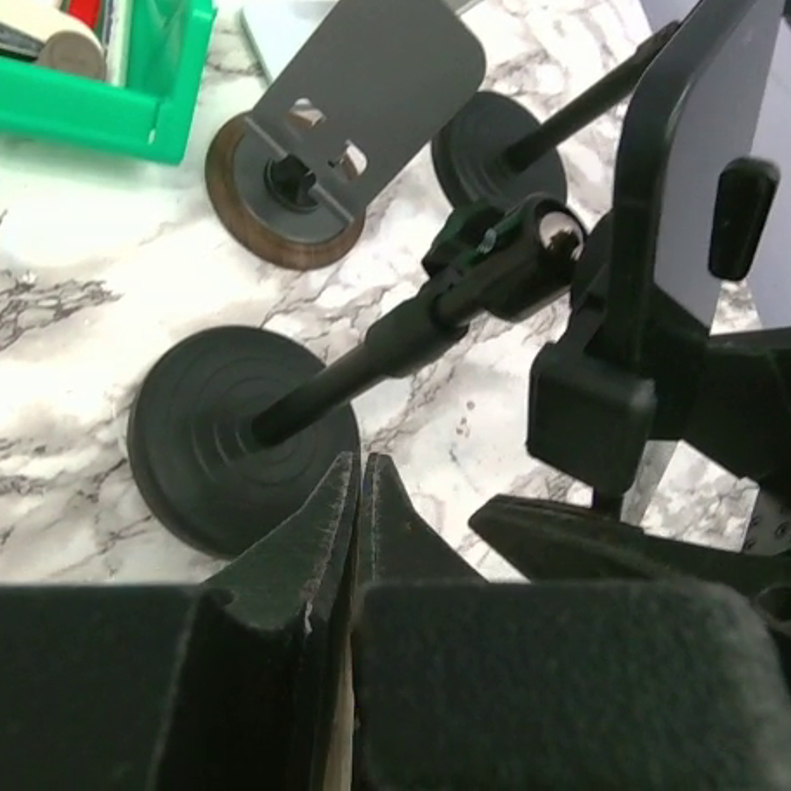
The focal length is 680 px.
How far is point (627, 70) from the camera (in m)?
0.375
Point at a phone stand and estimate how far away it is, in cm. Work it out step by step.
Location: (354, 148)
Endpoints: (238, 240), (448, 9)
Size in the image = √((448 − 238)² + (240 − 9)²) = 312 px
True size ≈ 14.9 cm
Distance = focal length × true size / size in the image = 680 × 14.9 / 312 = 32.5 cm
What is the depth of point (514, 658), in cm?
3.2
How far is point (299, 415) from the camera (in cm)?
28.2
